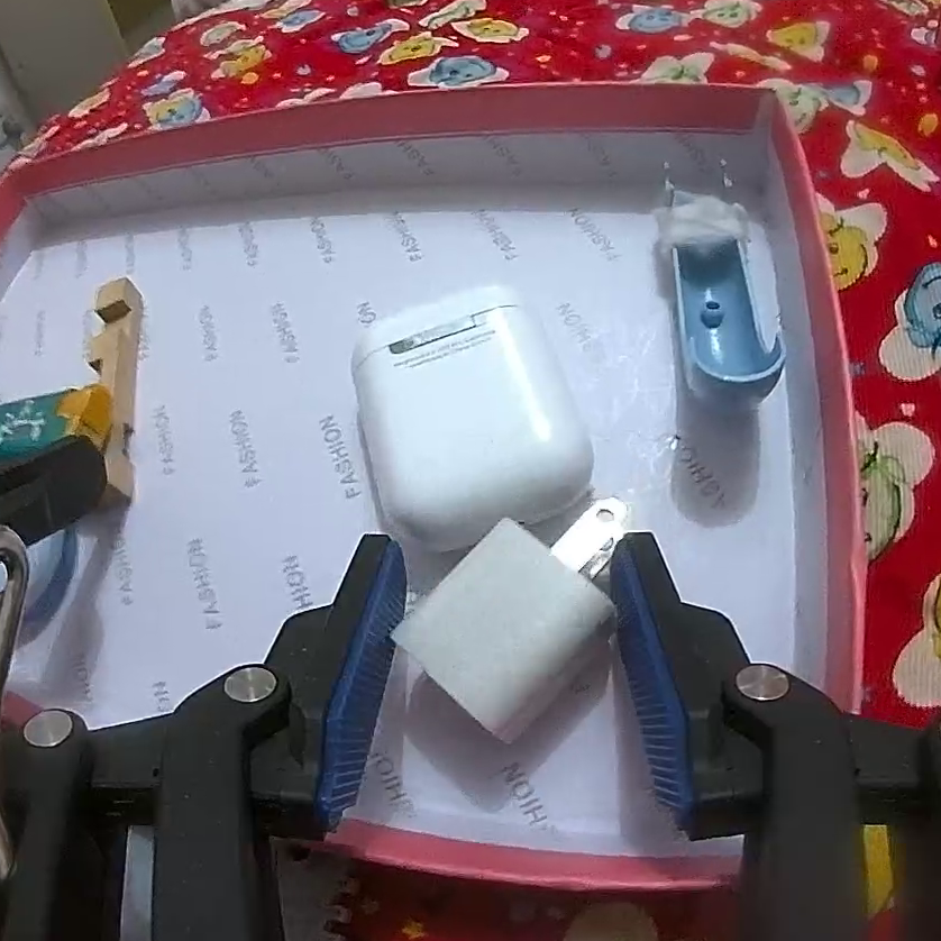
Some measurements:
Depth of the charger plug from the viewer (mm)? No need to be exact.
approx. 104 mm
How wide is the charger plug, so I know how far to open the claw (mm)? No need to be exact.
approx. 26 mm
